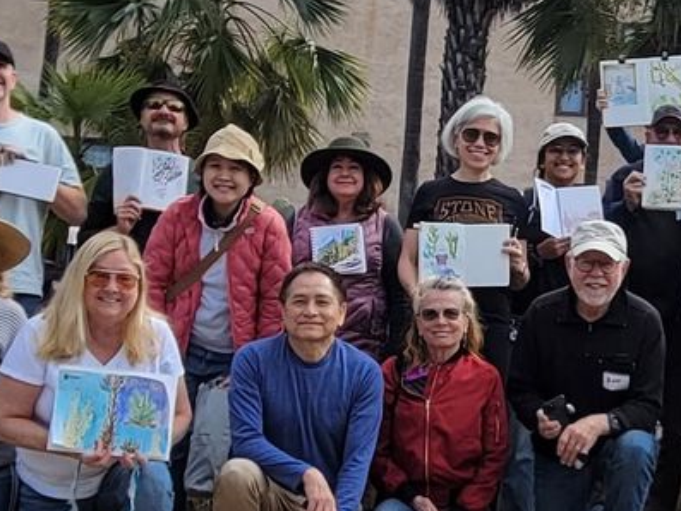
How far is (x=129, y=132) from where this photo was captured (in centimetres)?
1313

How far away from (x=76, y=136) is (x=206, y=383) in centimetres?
714

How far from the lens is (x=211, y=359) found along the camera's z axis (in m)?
6.24

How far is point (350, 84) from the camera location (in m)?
13.7

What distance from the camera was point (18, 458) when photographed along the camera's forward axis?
545 centimetres

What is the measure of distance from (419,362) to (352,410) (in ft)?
1.14

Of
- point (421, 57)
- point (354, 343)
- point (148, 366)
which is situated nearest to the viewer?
point (148, 366)

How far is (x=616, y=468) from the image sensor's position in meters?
5.51

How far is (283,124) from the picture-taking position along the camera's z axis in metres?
13.3

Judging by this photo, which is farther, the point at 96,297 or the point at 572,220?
the point at 572,220

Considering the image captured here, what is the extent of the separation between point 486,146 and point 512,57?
14455 mm

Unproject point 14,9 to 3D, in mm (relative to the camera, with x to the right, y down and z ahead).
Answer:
(-4391, -3341, 21639)

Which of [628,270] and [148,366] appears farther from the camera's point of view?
[628,270]

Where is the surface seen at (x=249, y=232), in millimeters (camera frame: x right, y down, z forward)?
(-355, -90, 6149)

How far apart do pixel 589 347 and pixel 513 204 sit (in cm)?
99

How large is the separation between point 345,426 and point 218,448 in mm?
710

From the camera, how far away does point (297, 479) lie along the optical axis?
5233mm

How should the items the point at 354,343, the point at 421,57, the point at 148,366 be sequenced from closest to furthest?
the point at 148,366 → the point at 354,343 → the point at 421,57

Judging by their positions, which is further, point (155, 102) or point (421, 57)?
point (421, 57)

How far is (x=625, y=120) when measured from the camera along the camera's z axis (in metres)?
6.66

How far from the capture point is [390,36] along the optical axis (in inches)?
811

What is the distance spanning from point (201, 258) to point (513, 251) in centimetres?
126

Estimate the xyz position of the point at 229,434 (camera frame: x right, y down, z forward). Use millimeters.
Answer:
(-422, 689, 5885)
